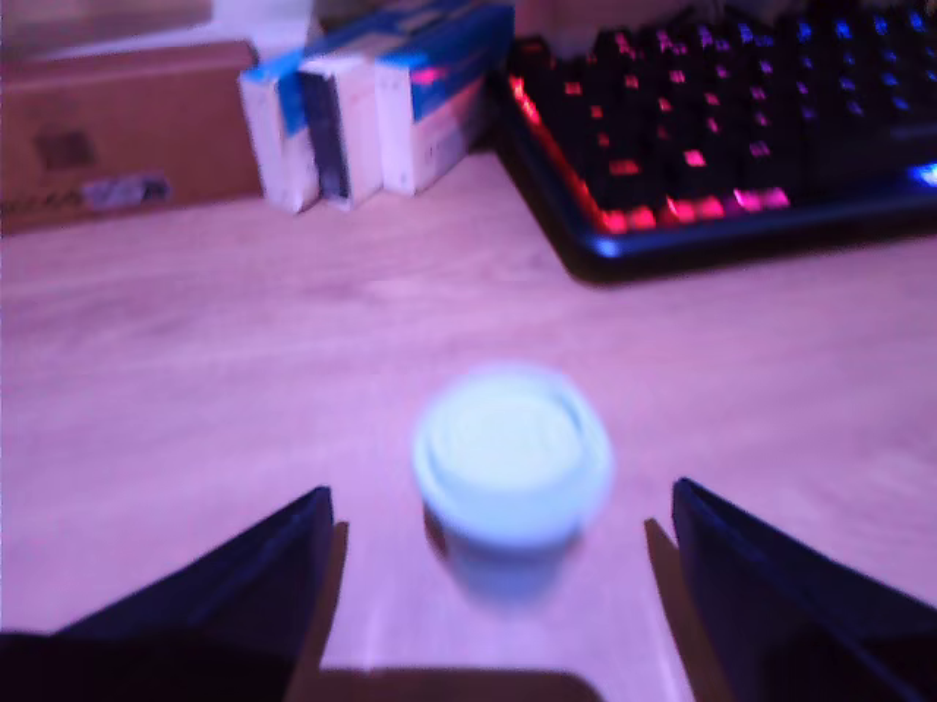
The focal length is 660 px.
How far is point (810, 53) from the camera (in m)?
0.269
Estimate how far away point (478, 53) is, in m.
0.282
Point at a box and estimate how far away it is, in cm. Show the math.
Location: (123, 125)
Endpoints: (121, 52), (137, 212)
Size in pixels = √((137 − 121)² + (212 − 52)²) = 161 px
Actual size ≈ 5.7 cm
Distance from the camera = focal length × actual size / size in pixels = 660 × 5.7 / 161 = 23.4 cm
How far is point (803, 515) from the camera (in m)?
0.155
